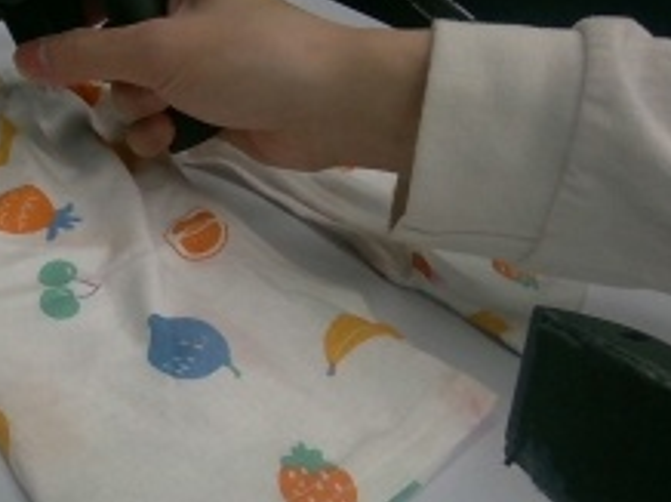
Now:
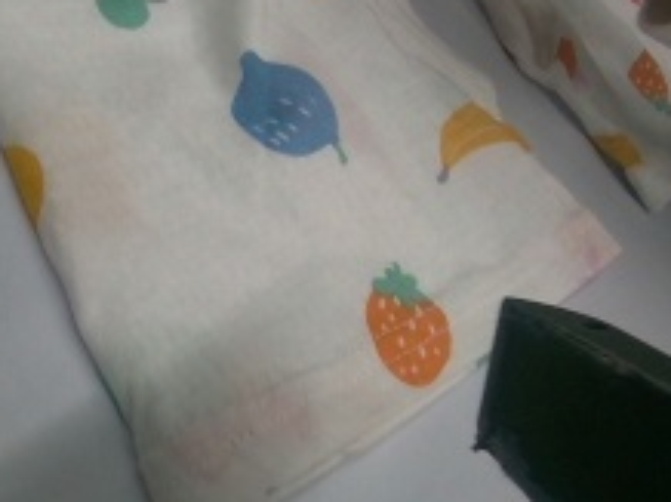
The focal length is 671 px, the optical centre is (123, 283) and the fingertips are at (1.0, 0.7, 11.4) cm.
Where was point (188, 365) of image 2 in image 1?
out of view
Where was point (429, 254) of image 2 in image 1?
[328, 430]
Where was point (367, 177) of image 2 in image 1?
[262, 383]
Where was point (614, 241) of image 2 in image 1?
[490, 391]
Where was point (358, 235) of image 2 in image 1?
[263, 427]
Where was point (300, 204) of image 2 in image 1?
[209, 413]
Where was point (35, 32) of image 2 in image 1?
out of view
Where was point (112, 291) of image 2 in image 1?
[64, 495]
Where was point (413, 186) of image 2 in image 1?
[306, 382]
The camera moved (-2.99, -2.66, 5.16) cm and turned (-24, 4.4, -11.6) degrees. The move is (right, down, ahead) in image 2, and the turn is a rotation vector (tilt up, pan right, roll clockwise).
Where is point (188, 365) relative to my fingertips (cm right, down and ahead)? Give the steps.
In image 1: out of view, so can't triangulate
Estimated depth ~ 12.6 cm
Right of the camera = (x - centre x) * depth / focal length = (188 - 123) * 12.6 / 671 = 1.2 cm
Down from the camera = (y - centre y) * depth / focal length = (365 - 283) * 12.6 / 671 = 1.5 cm
Offset = (right, down, depth) - fingertips = (1.2, 1.5, 12.6) - (1.0, 0.7, 11.4) = (0.2, 0.8, 1.2) cm
Between the fingers? maybe
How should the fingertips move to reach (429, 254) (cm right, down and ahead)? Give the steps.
In image 1: (328, 430)
Lens distortion: small
With the camera's turn undone = (328, 430) rotated by (24, -4.4, 11.6) degrees = (266, 179)
Disparity in x = 266 - 429 = -163 px
Pixels from centre = 266 - 123 = 143 px
Depth = (focal length * move right - pixels from centre * move ahead) / disparity = (671 * (-2.99) - 143 * 5.16) / (-163) = (-2006.29 - 737.88) / (-163) = -2744.17 / (-163) = 16.8 cm
Right of the camera = (x - centre x) * depth / focal length = (429 - 123) * 16.8 / 671 = 7.7 cm
Down from the camera = (y - centre y) * depth / focal length = (254 - 283) * 16.8 / 671 = -0.7 cm
Offset = (right, down, depth) - fingertips = (7.7, -0.7, 16.8) - (1.0, 0.7, 11.4) = (6.7, -1.4, 5.4) cm
Between the fingers? no
